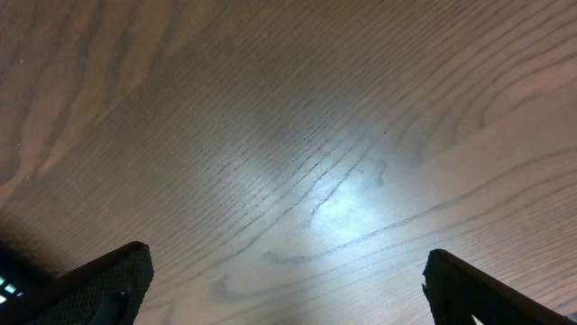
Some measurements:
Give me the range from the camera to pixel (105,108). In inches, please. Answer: About 8.5 in.
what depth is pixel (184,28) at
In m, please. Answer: About 0.191 m.
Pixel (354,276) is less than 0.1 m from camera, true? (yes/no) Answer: No.
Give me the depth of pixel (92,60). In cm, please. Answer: About 20.1 cm.
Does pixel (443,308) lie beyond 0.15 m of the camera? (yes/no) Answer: No.
